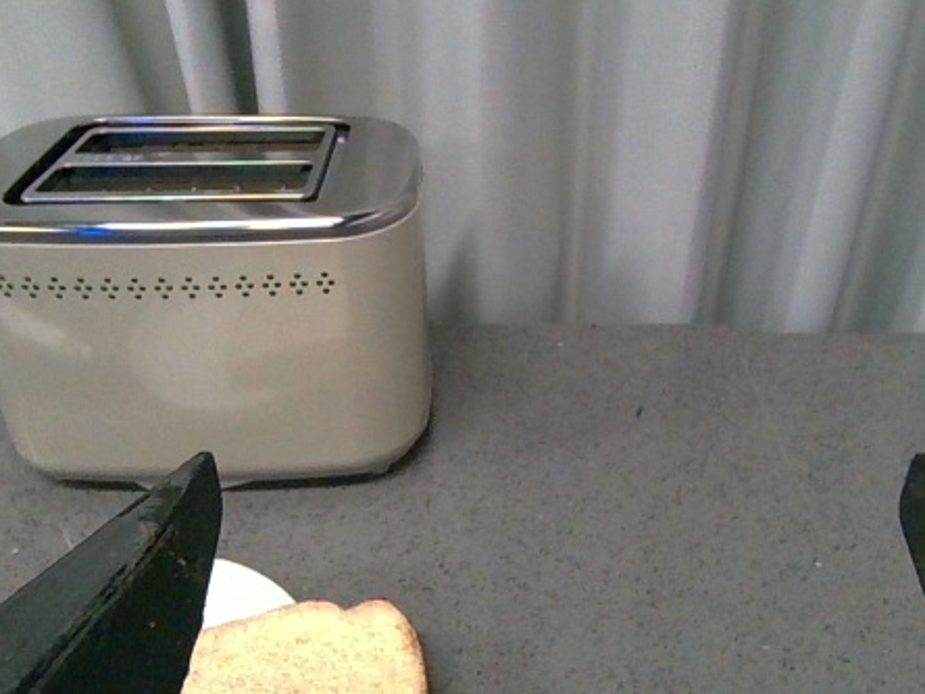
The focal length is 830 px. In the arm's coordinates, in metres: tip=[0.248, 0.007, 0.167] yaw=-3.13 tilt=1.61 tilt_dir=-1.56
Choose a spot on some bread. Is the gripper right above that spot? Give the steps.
Bread: pixel (311, 686)
Where the gripper would land: below the picture
Error right in the picture ≈ -0.085 m
Error up in the picture ≈ 0.157 m
Picture right, in the arm's axes = (cos(yaw), sin(yaw)) = (cos(-3.13), sin(-3.13)) = (-1.000, -0.012)
Picture up, in the arm's axes = (-sin(yaw), cos(yaw)) = (0.012, -1.000)
Move = error right × picture right + error up × picture up = -0.085 × (-1.000, -0.012) + 0.157 × (0.012, -1.000) = (0.087, -0.156) m
Goal = tip + move = (0.248, 0.007) + (0.087, -0.156) = (0.335, -0.149) m
Distance to move = √(0.087² + (-0.156)²) = 0.179 m
Lined up (within 0.02 m)? 0.179 ≥ 0.02, so no
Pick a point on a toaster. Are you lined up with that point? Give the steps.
Toaster: pixel (186, 284)
Where the gripper would land: below the picture
Error right in the picture ≈ -0.156 m
Error up in the picture ≈ 0.289 m
Picture right, in the arm's axes = (cos(yaw), sin(yaw)) = (cos(-3.13), sin(-3.13)) = (-1.000, -0.012)
Picture up, in the arm's axes = (-sin(yaw), cos(yaw)) = (0.012, -1.000)
Move = error right × picture right + error up × picture up = -0.156 × (-1.000, -0.012) + 0.289 × (0.012, -1.000) = (0.159, -0.287) m
Goal = tip + move = (0.248, 0.007) + (0.159, -0.287) = (0.407, -0.280) m
Distance to move = √(0.159² + (-0.287)²) = 0.328 m
Lined up (within 0.02 m)? 0.328 ≥ 0.02, so no
